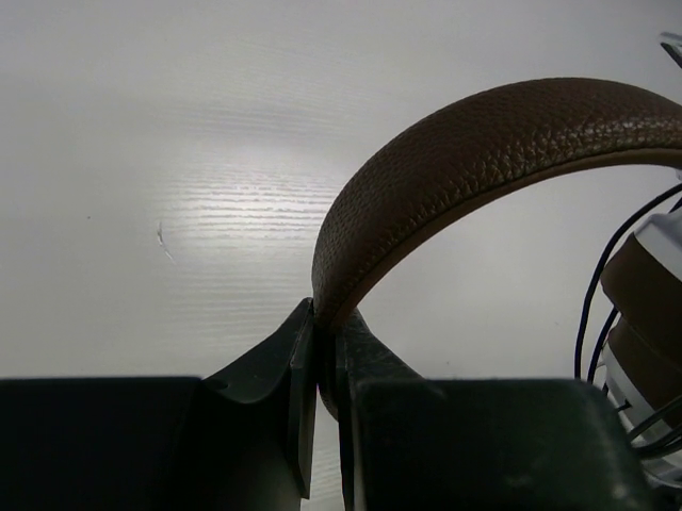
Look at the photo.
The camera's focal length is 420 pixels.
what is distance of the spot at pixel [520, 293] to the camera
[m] 0.347
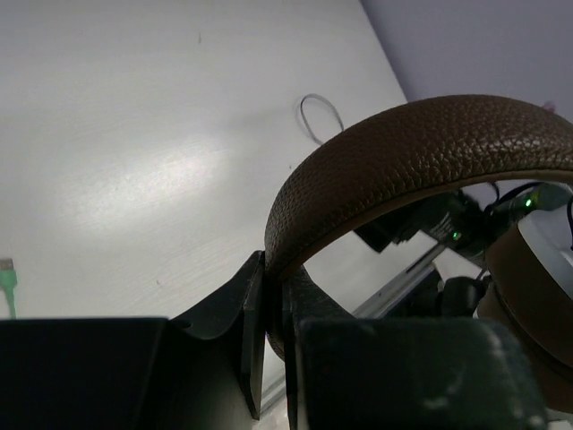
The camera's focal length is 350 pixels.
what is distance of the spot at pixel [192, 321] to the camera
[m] 0.075
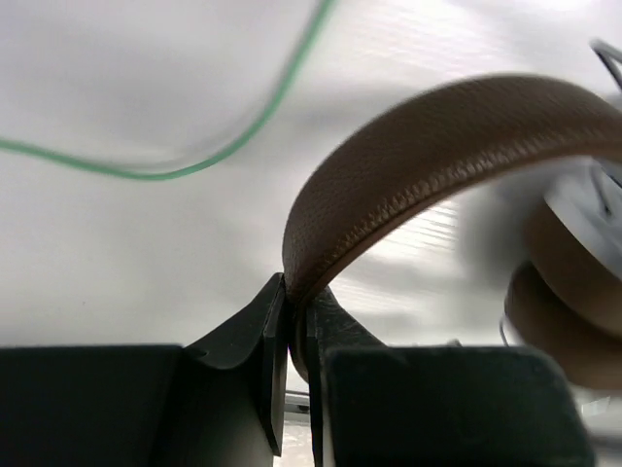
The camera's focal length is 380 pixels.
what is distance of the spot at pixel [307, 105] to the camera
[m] 0.176
